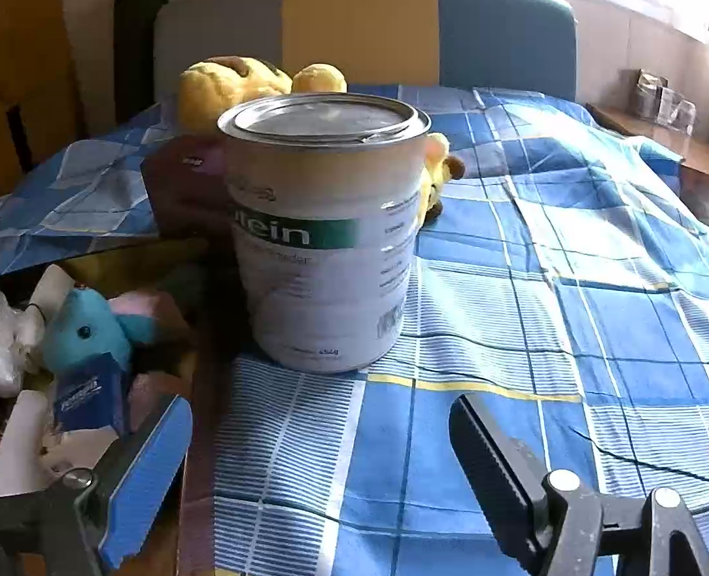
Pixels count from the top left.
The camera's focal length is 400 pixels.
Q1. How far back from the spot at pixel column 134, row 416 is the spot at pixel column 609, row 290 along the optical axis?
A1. 16.6 cm

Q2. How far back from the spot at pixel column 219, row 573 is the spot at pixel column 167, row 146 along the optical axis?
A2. 13.8 cm

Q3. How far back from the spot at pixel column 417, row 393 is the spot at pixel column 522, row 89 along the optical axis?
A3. 56.4 cm

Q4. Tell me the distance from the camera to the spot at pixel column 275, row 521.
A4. 18.3 cm

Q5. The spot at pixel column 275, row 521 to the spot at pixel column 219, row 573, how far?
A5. 4.3 cm

